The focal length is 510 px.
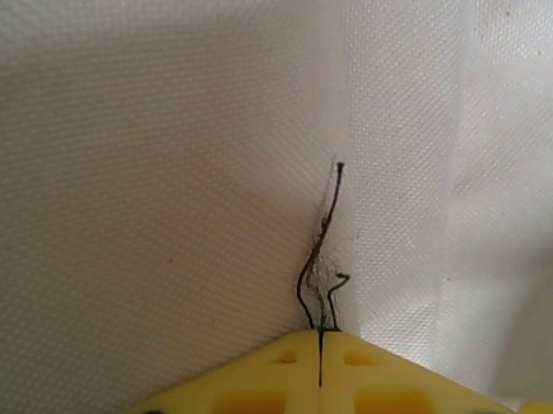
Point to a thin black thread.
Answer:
(319, 246)

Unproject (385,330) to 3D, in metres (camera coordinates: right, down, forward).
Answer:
(0.025, 0.028, 0.114)

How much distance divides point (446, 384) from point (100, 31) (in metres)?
0.068

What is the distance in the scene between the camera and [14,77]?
64 mm

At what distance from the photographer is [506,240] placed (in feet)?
0.427

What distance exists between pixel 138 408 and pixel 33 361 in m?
0.015

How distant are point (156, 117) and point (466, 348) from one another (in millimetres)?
103

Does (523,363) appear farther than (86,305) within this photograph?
Yes

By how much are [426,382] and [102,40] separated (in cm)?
6.5

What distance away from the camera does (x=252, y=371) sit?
0.078 metres

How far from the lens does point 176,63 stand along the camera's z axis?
0.072m

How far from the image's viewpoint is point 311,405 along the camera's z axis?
0.223 feet

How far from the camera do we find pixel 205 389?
7.4cm

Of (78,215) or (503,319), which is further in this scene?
(503,319)

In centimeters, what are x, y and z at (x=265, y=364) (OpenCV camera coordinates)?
(-0.2, 2.4, 8.0)

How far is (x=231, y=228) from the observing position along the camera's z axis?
0.083 metres

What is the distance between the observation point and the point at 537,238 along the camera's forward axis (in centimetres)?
13.3
